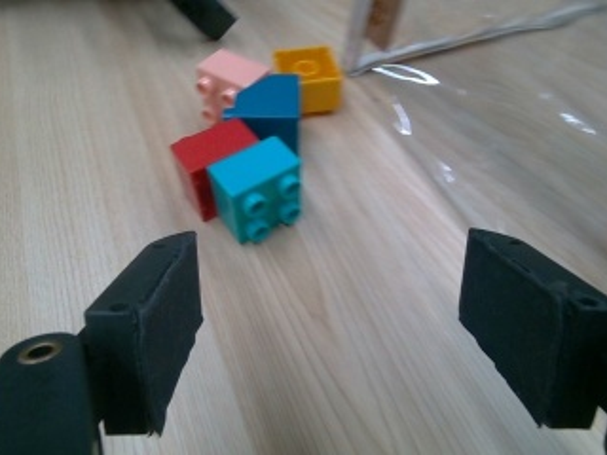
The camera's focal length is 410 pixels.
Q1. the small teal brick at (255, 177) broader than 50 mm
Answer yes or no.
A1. no

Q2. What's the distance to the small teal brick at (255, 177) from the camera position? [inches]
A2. roughly 6.1 in

